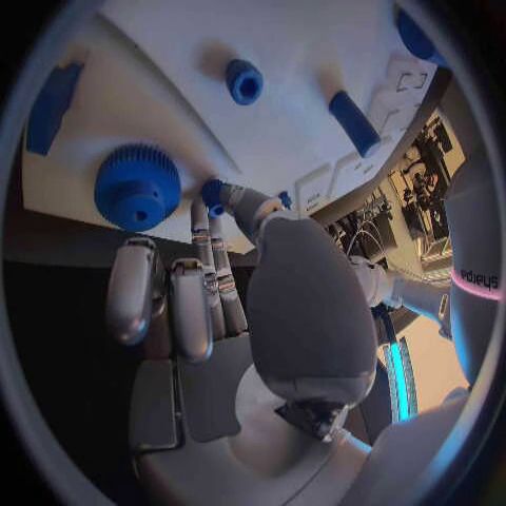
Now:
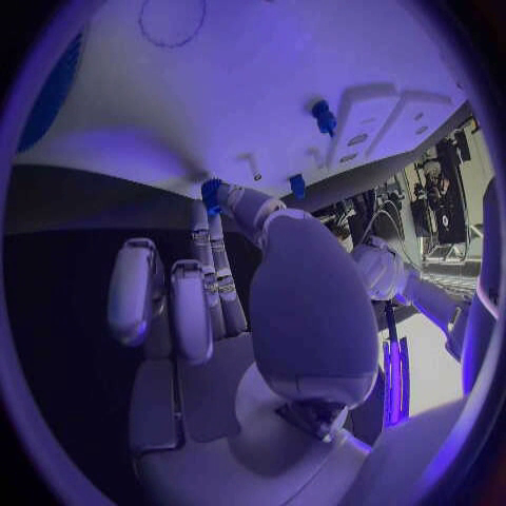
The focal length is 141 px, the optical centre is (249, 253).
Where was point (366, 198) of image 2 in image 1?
[351, 219]
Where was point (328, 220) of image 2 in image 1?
hidden
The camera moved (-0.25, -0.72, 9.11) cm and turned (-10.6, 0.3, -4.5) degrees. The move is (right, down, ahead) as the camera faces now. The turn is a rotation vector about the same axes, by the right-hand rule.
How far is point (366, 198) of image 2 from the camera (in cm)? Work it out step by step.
In image 1: (351, 219)
Lens distortion: too large to triangulate
Depth by eye ≈ 54.3 cm
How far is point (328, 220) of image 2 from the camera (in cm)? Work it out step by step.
In image 1: hidden, so can't triangulate
Depth by eye ≈ 132.5 cm
